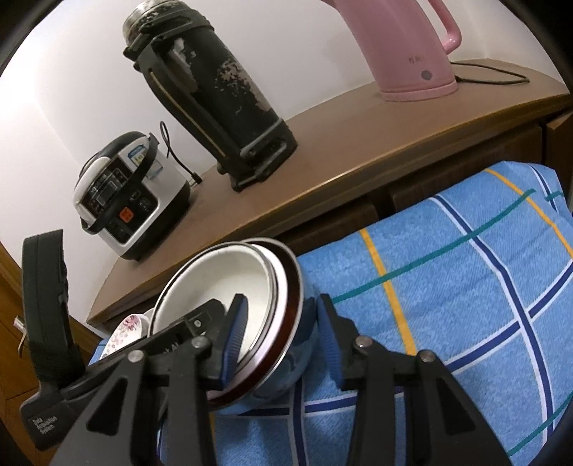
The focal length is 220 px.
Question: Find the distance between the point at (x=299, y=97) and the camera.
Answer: roughly 45.2 cm

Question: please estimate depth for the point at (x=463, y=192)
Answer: roughly 14.3 cm

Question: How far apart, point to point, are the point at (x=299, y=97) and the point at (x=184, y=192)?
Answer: roughly 36.0 cm

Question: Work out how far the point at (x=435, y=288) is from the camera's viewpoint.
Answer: roughly 11.5 cm

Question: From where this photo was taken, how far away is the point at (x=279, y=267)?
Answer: roughly 12.0 cm

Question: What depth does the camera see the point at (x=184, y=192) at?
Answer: roughly 37.3 cm

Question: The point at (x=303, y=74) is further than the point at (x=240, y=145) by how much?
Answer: roughly 16.9 cm

